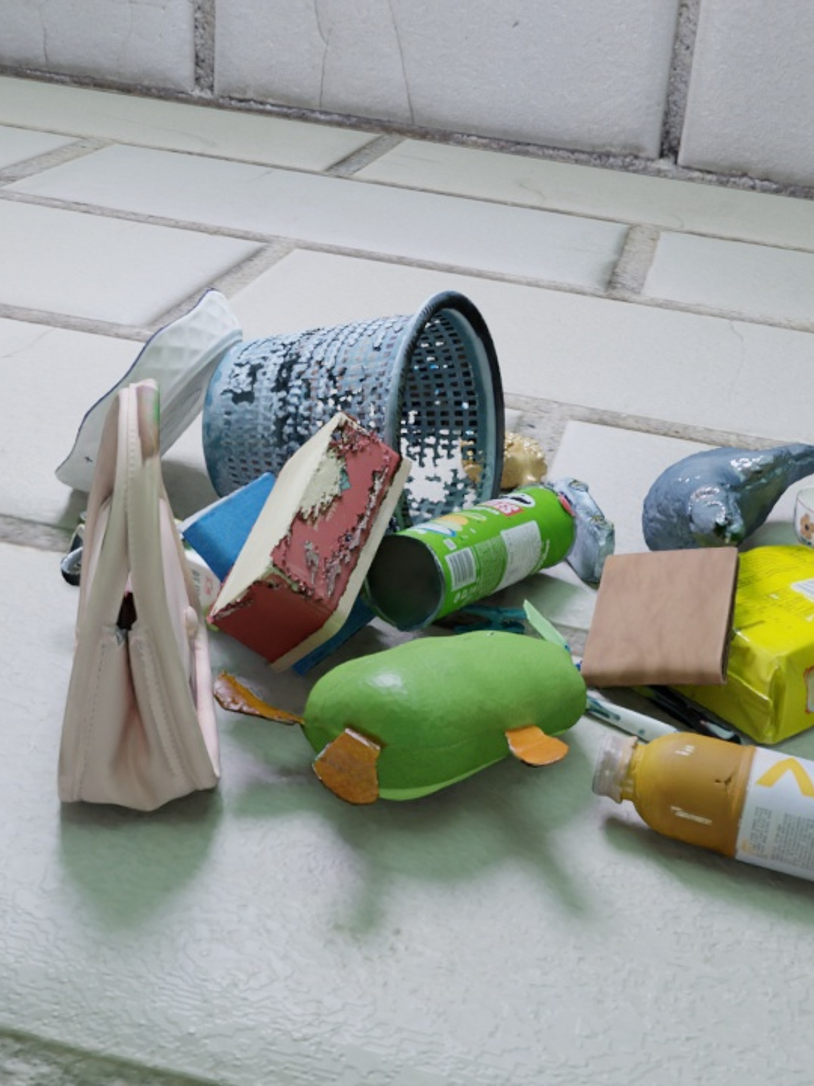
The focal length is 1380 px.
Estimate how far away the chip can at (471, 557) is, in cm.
103.6
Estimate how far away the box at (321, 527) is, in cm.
92.8
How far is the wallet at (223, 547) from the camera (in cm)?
98.6
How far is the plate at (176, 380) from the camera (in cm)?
115.7
